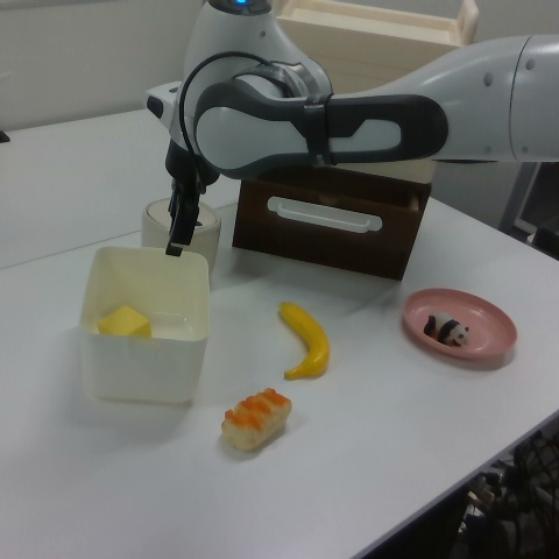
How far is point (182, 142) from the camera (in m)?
0.863
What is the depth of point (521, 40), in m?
0.611
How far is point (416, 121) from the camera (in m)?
0.619
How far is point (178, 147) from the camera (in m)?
0.886
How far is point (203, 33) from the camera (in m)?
0.772
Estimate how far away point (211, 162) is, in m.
0.740
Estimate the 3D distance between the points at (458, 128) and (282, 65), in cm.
21.4
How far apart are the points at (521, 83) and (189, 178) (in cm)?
41.5
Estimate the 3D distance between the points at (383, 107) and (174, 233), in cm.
36.0
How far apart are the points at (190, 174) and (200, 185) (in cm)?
2.3
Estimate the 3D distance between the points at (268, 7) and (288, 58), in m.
0.063
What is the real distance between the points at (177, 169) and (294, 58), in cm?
21.0
